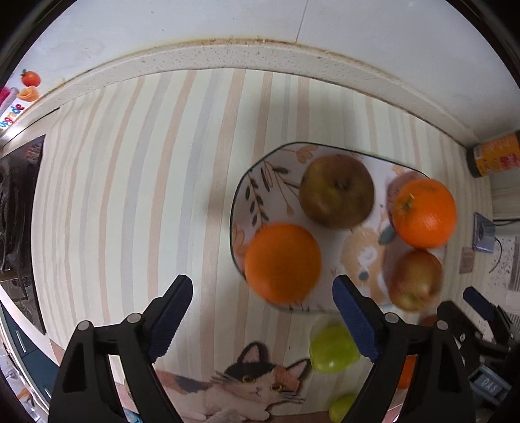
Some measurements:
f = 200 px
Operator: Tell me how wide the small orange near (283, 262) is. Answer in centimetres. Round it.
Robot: About 6 centimetres across.
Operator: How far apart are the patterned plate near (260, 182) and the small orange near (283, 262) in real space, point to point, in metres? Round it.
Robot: 0.08 metres
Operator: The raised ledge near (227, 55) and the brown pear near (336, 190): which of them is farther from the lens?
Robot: The raised ledge, I'd say.
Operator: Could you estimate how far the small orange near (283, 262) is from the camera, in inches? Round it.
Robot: I'd estimate 5 inches.
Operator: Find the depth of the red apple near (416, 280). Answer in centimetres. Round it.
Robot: Roughly 14 centimetres.
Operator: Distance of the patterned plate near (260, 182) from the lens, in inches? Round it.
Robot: The depth is 7 inches.
